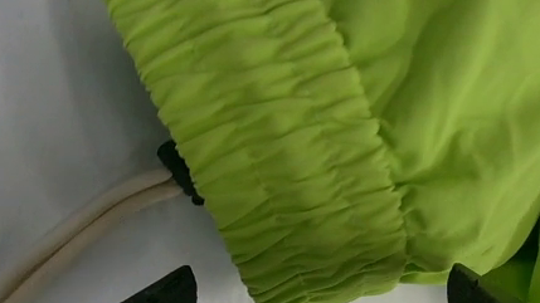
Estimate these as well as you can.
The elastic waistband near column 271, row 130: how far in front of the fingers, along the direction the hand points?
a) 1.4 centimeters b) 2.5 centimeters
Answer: a
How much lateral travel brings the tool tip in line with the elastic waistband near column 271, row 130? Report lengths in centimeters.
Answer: Left by 1.2 centimeters
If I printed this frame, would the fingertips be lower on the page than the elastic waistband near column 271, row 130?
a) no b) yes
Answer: b
